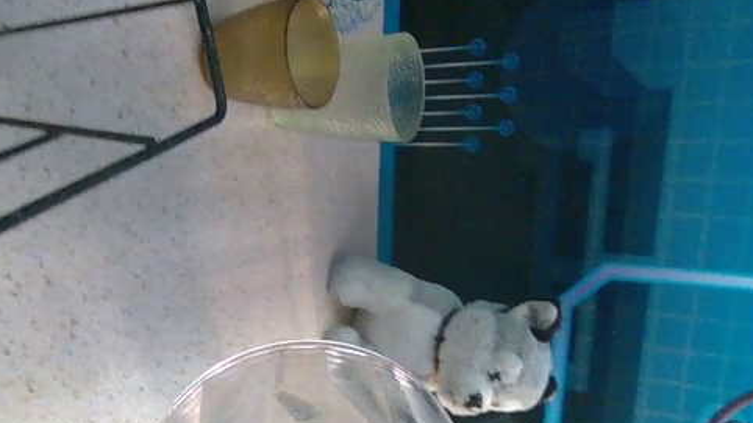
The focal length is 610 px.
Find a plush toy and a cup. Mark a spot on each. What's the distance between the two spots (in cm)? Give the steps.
Plush toy: at (478, 355), depth ≈ 55.5 cm
Cup: at (278, 47), depth ≈ 37.6 cm
Offset in the image plane ≈ 26.9 cm
Depth offset = 55.5 - 37.6 = 17.9 cm
Distance = √(offset in the image plane² + depth offset²) = √(26.9² + 17.9²) = 32.3 cm
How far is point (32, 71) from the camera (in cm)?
31.2
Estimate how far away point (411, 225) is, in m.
0.774
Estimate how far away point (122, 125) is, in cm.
36.8
